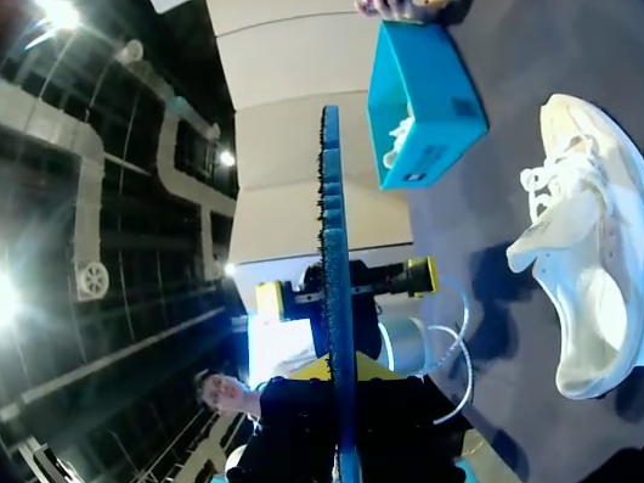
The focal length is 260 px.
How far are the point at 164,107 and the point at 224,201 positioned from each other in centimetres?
278.7

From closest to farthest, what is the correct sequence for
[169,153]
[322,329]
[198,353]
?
[322,329], [169,153], [198,353]

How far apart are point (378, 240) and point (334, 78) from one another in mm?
1496

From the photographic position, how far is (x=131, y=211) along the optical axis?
379.5cm

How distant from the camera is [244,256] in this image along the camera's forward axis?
1.913 metres

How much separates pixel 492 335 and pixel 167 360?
5.705 meters

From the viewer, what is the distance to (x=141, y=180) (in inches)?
155.11

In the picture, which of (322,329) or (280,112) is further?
(280,112)

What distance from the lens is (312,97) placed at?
2.121m

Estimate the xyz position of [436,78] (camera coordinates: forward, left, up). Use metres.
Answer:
(0.355, -0.194, 0.296)

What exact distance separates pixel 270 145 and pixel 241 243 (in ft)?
3.030

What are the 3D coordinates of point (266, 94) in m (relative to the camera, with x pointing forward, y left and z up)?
(2.076, 0.541, 1.373)

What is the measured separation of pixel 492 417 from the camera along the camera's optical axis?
1.130 feet

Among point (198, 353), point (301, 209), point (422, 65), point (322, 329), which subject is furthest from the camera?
point (198, 353)

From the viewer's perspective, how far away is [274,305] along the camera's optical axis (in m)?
0.224

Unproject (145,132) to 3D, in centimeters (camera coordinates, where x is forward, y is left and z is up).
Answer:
(379.7, 349.7, 217.8)

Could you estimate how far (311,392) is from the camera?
0.241ft

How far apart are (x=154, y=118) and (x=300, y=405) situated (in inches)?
227.86

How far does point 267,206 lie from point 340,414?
6.956 ft

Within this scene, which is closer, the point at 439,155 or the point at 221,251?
the point at 439,155

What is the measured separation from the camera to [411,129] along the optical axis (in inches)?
14.77

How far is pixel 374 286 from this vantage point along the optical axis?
223 mm

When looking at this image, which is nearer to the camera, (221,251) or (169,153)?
(169,153)
